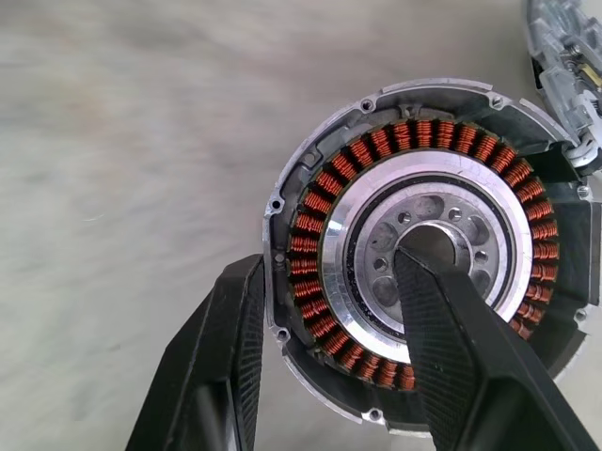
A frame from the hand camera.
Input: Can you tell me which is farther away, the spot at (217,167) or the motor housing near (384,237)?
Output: That would be the spot at (217,167).
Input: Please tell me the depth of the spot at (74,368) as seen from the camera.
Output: That's 12 cm.
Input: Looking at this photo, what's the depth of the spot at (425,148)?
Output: About 10 cm.
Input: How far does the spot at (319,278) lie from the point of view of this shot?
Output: About 10 cm from the camera.
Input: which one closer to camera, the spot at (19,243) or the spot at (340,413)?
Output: The spot at (340,413).
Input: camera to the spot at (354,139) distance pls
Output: The camera is 10 cm from the spot at (354,139).
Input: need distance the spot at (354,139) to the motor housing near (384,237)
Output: My estimate is 3 cm.
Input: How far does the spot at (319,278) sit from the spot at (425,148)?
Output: About 4 cm.
